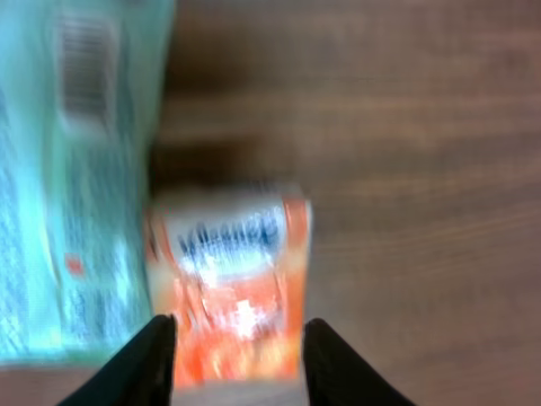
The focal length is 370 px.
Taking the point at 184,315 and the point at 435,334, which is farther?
the point at 435,334

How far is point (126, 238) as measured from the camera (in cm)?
11.0

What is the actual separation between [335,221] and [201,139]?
6.2cm

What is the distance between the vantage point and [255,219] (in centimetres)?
10.5

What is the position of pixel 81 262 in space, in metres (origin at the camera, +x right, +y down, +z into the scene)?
(-0.059, 0.018, 0.109)

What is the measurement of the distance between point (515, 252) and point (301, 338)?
0.115m

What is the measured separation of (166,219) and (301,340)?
5.9cm

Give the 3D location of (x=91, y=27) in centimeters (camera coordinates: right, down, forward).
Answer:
(-4.5, -4.4, 8.8)

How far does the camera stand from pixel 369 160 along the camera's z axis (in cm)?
13.9

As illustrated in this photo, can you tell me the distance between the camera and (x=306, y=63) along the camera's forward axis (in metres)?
0.121

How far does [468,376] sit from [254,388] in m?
0.116

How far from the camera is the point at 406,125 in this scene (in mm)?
136

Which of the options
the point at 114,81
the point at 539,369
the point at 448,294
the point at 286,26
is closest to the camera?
the point at 114,81

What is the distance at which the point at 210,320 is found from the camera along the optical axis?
0.110m

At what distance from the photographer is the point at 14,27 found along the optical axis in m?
0.084

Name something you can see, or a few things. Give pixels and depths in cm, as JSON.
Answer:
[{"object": "orange packet", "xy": [228, 276], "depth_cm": 10.7}]

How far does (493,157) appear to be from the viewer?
0.489 feet

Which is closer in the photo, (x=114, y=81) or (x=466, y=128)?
(x=114, y=81)
